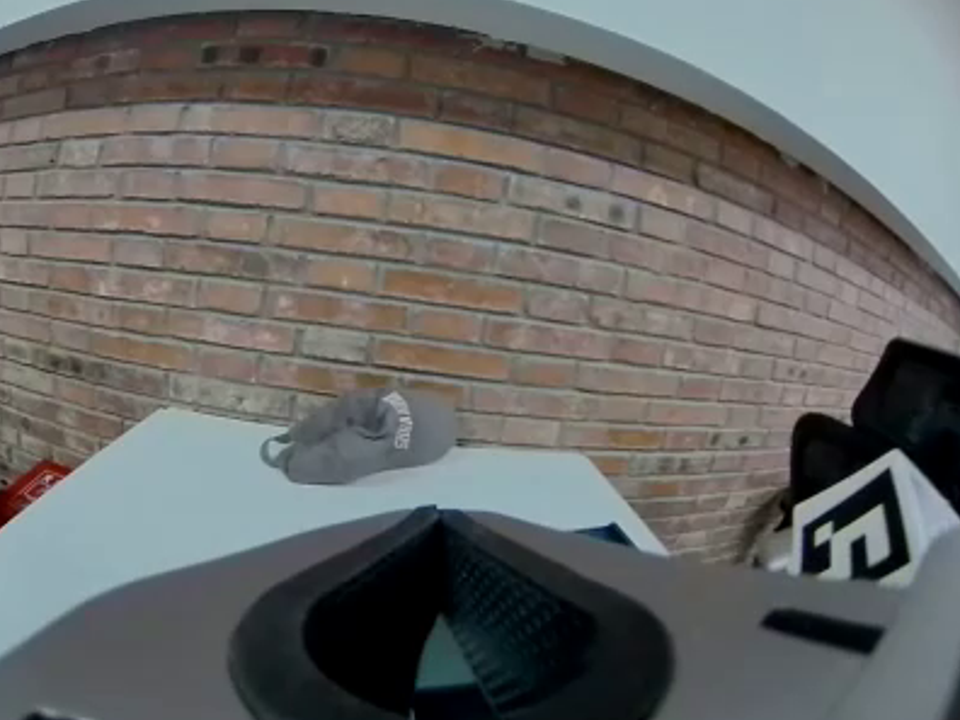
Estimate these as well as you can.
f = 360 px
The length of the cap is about 28.7 centimeters.
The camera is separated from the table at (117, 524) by 30.5 centimeters.
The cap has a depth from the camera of 46.8 centimeters.
